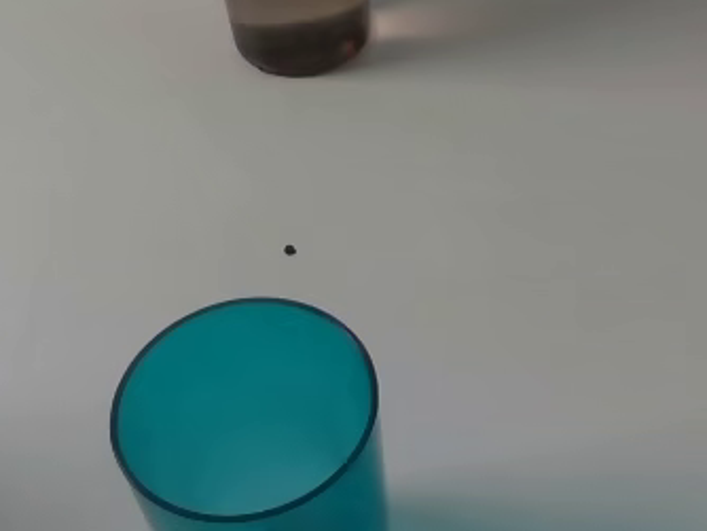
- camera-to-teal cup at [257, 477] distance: 409 mm
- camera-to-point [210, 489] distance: 400 mm
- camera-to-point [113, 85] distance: 566 mm
